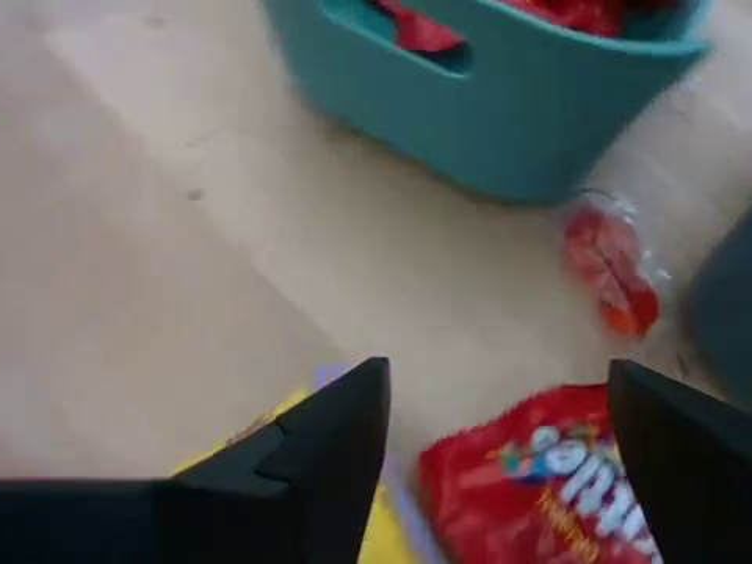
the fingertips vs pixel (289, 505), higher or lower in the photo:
Higher.
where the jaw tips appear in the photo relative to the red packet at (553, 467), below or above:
Above.
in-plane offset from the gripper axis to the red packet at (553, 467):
Right: 1.4 cm, then down: 3.0 cm.
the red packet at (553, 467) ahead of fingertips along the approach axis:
0.6 cm.
